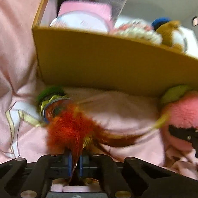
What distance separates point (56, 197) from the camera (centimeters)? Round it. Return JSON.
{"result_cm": 6}
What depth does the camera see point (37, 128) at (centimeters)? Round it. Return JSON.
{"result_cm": 17}
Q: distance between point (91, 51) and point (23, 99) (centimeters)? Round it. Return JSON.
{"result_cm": 10}
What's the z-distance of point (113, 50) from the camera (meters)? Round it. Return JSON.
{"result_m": 0.15}
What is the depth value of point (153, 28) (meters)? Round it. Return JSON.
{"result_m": 0.25}
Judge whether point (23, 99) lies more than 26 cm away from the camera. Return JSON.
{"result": false}
